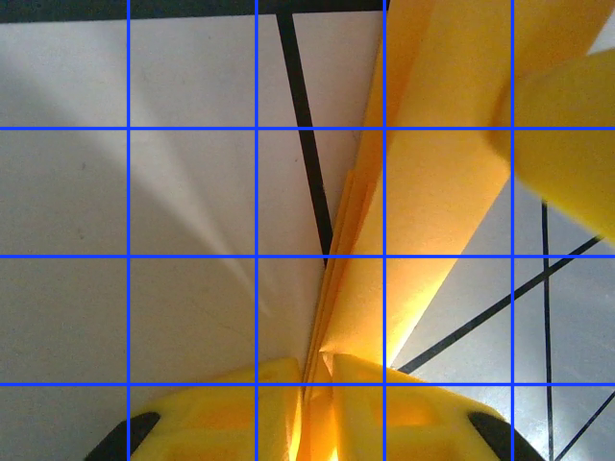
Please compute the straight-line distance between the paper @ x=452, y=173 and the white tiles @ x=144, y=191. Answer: 2.5 inches.
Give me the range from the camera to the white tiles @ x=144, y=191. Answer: 2.7 inches.
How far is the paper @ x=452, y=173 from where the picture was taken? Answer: 3.2 inches.
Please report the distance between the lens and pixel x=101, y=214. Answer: 2.6 inches.
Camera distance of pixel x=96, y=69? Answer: 2.5 inches.
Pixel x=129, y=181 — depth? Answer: 2.6 inches.
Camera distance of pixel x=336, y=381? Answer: 3.2 inches.
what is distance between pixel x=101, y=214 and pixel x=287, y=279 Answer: 1.6 inches.
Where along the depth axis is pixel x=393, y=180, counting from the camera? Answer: 3.2 inches.
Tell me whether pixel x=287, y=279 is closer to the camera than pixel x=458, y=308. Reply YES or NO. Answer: YES.
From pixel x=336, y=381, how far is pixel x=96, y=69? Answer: 2.9 inches.
